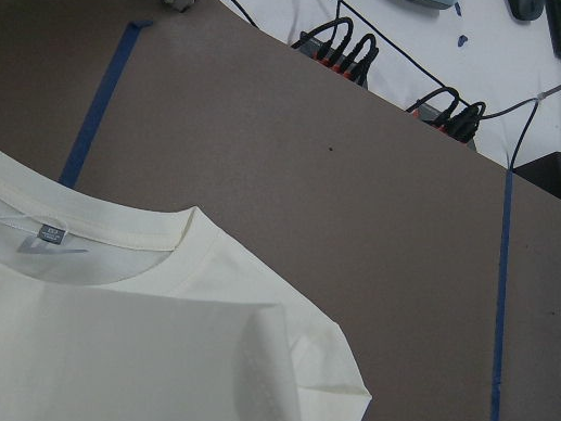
1. From where the camera stands, is point [419, 39] or the collar located at [73, 224] closer?
the collar located at [73, 224]
2. From where the camera stands, is point [45, 173] or point [236, 22] closer?
point [45, 173]
3. I want to know how far point [176, 68] is from the camera. Roughly is fine. Say it as you would aloud.
thirty-nine centimetres
4. Estimate how far from the lens point [440, 417] is. Roughly is fine. Say it as you would aloud.
forty-two centimetres
5. Checking: how far is point [216, 39] from my camera right now? Roughly is fine. Say it as you would aloud.
forty-two centimetres
6. How far from point [216, 39] is the collar located at [73, 224]? Roughly is fine. Say it as you would aloud.
twenty centimetres
7. How far apart, point to point, are point [440, 417] and point [236, 22]? Roughly is fine. Say it as you would aloud.
thirty-seven centimetres
